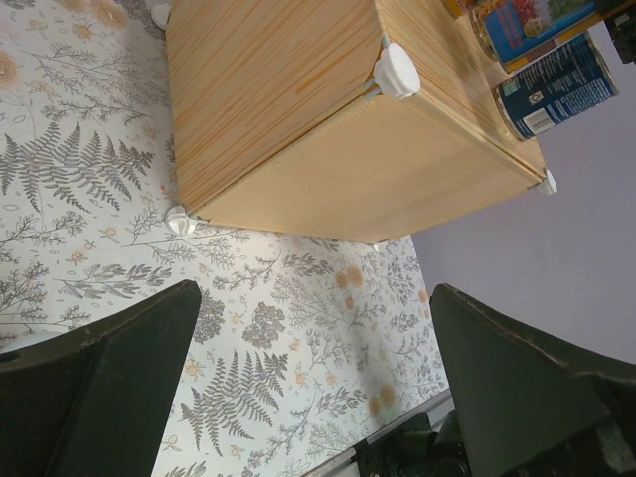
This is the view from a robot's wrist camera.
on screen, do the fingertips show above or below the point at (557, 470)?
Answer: above
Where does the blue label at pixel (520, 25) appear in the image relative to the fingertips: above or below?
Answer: above
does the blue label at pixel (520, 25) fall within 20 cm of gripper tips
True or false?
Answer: false
